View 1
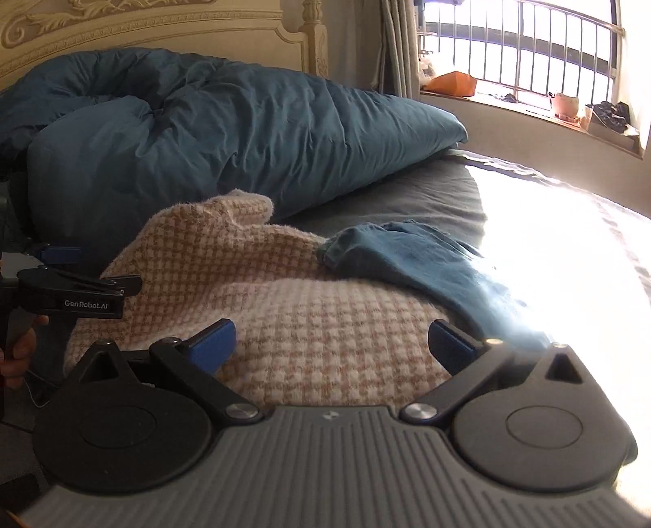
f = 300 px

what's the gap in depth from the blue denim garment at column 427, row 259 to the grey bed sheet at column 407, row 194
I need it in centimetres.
~40.8cm
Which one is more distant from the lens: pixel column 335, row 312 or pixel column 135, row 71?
Pixel column 135, row 71
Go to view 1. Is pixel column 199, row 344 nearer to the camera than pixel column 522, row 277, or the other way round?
Pixel column 199, row 344
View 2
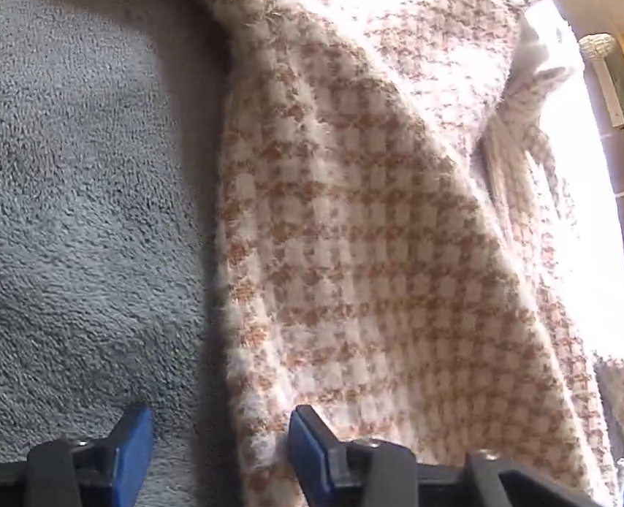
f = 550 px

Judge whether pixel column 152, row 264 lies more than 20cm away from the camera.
Nope
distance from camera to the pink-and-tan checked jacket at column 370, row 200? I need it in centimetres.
~19.4cm
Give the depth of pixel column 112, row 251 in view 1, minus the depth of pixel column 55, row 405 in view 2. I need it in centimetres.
19.3cm
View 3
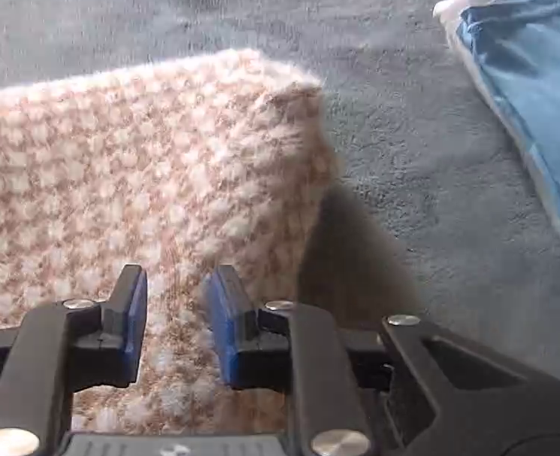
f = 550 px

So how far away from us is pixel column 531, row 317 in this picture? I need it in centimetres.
~24.7cm
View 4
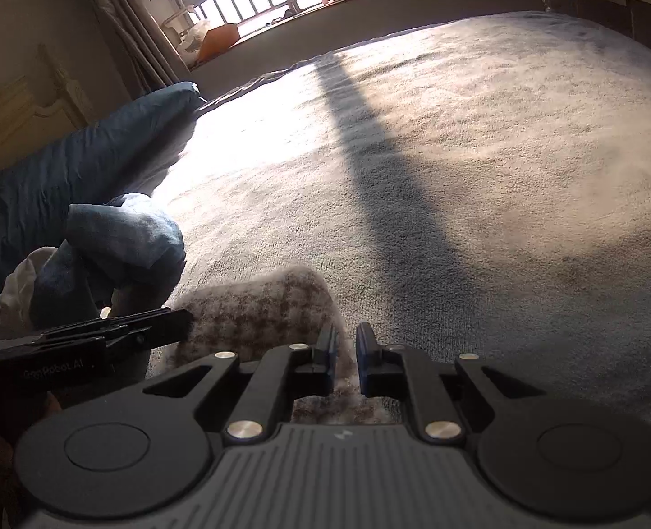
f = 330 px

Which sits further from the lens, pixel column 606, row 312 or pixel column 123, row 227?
Pixel column 123, row 227
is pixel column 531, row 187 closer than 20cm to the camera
Nope
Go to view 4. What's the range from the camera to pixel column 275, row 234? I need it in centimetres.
~38.1cm
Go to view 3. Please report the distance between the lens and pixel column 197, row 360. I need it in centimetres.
~17.2cm
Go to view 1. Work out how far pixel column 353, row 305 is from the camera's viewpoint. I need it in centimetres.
~22.1cm
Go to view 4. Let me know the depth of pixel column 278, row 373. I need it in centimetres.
~8.3cm
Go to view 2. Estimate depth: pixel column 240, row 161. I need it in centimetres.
~18.7cm
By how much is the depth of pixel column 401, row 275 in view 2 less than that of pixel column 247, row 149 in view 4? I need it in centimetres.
40.7cm
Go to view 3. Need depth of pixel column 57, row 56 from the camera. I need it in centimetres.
~29.2cm
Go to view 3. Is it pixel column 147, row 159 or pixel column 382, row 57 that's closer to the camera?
Pixel column 147, row 159
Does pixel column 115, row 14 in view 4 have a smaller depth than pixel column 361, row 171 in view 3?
Nope
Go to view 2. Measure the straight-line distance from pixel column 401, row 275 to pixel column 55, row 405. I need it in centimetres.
~12.7cm
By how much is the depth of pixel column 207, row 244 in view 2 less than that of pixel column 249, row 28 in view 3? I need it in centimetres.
14.1cm
